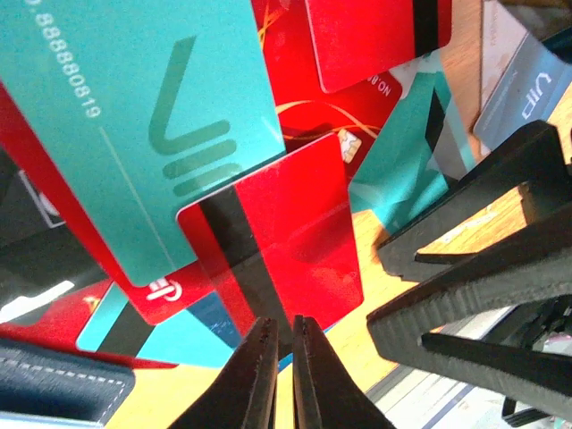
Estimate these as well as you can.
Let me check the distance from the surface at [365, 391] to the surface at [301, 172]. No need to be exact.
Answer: Around 6 in.
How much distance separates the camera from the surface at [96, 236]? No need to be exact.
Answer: Around 3 in.
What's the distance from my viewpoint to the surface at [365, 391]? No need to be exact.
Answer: Around 8 in.
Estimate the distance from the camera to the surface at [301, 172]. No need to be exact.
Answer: Around 4 in.
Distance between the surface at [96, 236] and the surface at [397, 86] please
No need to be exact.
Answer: Around 4 in.
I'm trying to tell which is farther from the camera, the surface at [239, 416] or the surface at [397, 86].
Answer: The surface at [397, 86].
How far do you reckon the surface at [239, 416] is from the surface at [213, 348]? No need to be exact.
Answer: Around 3 in.
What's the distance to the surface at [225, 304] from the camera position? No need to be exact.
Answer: Around 5 in.
